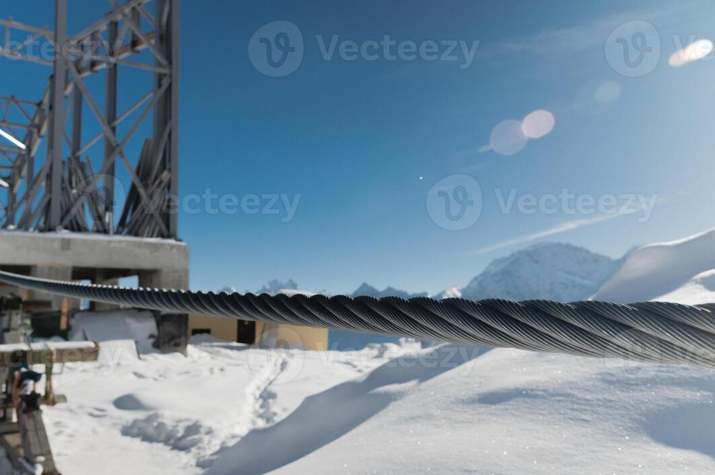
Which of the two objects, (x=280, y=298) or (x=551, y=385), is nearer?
(x=280, y=298)

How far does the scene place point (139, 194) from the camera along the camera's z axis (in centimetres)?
1254

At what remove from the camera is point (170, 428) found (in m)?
5.00

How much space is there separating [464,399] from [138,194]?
1174 centimetres

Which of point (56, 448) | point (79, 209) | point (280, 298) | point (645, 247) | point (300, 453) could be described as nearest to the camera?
point (280, 298)

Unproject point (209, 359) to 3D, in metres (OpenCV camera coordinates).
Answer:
(-3.01, 2.46, 9.76)

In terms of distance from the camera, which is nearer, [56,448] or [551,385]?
[551,385]

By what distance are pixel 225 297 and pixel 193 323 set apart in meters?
18.0

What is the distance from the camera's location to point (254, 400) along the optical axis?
629cm

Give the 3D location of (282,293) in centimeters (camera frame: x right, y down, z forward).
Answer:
(-18, 13, 117)

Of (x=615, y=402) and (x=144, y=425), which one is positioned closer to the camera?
(x=615, y=402)

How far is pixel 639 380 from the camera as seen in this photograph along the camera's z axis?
9.31 ft

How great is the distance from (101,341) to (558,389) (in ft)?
28.9

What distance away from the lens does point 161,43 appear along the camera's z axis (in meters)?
13.0

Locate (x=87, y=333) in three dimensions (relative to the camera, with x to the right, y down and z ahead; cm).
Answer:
(-544, 193, 954)

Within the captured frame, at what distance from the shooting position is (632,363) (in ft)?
10.2

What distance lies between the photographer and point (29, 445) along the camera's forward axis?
146 inches

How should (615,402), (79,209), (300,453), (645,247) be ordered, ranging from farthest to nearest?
(79,209)
(645,247)
(300,453)
(615,402)

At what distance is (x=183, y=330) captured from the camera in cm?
1087

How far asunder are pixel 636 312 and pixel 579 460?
1.77m

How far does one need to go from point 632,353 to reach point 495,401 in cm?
229

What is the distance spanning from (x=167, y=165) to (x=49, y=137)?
121 inches

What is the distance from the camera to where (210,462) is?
4254 millimetres
